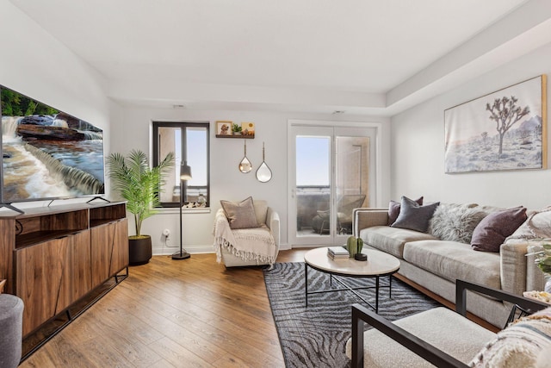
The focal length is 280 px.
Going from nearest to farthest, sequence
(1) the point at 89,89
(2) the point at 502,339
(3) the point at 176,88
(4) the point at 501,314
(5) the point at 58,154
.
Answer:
(2) the point at 502,339, (4) the point at 501,314, (5) the point at 58,154, (1) the point at 89,89, (3) the point at 176,88

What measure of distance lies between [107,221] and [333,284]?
2439 mm

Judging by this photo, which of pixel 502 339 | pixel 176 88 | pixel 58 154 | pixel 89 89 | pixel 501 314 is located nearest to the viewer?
pixel 502 339

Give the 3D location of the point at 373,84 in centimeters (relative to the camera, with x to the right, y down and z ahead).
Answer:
(137, -140, 388)

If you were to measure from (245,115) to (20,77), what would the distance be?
109 inches

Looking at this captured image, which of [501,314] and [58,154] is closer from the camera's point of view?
[501,314]

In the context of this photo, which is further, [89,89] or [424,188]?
[424,188]

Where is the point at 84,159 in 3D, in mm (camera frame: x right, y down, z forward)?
(-1972, -258, 2857)

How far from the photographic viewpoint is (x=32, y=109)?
214 centimetres

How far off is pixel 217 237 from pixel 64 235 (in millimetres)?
1521

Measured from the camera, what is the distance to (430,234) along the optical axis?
3201 mm

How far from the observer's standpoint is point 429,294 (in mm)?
2637

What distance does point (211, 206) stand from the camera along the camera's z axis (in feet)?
14.2

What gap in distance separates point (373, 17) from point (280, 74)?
145cm

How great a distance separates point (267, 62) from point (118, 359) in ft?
9.94

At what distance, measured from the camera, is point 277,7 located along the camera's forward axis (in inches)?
85.7

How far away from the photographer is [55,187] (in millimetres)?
2391

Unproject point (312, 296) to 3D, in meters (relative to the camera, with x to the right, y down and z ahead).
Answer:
(0.34, 1.06, 2.59)

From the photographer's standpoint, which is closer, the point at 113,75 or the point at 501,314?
the point at 501,314

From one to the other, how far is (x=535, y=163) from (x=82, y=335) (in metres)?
3.95

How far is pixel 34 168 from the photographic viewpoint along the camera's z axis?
216 centimetres

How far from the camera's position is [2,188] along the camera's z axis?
6.12ft

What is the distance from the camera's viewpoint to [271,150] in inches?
177
